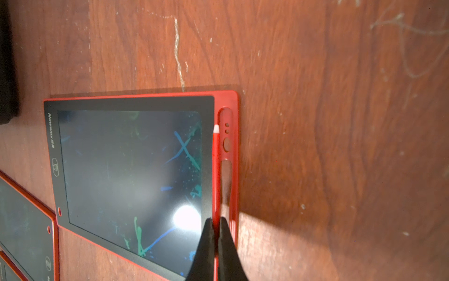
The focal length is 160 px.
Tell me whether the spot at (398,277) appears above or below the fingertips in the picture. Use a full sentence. In the picture, the spot at (398,277) is below the fingertips.
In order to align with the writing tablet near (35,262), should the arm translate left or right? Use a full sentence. The side of the gripper that the writing tablet near (35,262) is on is the left.
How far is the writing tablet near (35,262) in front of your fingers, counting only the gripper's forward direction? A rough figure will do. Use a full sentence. Counting only the direction the gripper points, the writing tablet near (35,262) is ahead of the jaw tips by 0.07 m.
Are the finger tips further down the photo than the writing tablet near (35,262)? No.
